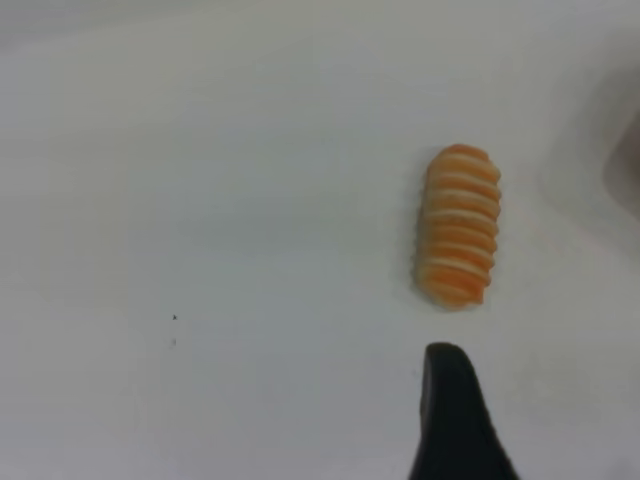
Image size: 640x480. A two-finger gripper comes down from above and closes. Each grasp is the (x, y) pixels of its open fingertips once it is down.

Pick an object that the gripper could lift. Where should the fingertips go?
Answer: [[407, 219], [504, 236]]

